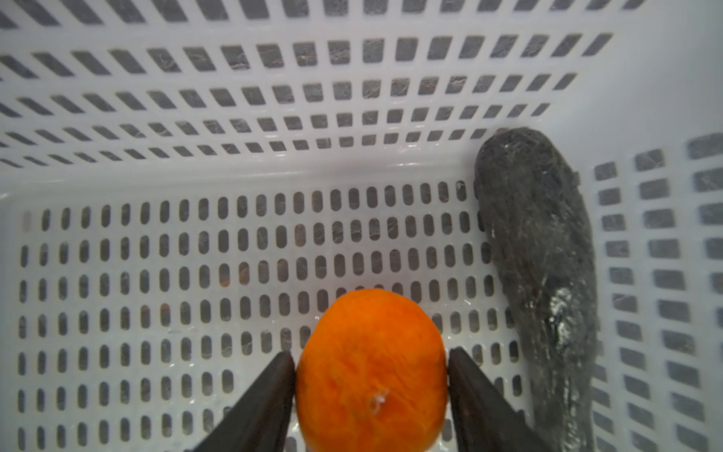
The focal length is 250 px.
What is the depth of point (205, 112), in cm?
9.2
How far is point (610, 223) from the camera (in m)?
0.10
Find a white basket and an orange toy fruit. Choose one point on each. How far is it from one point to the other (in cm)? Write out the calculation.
White basket: pixel (239, 149), depth ≈ 11.2 cm
Orange toy fruit: pixel (372, 366), depth ≈ 7.7 cm
Gap in the image plane ≈ 9.1 cm
Depth gap = 11.2 − 7.7 = 3.5 cm
Distance = √(gap in the image plane² + depth gap²) = √(9.1² + 3.5²) = 9.7 cm
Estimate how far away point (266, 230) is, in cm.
12.7
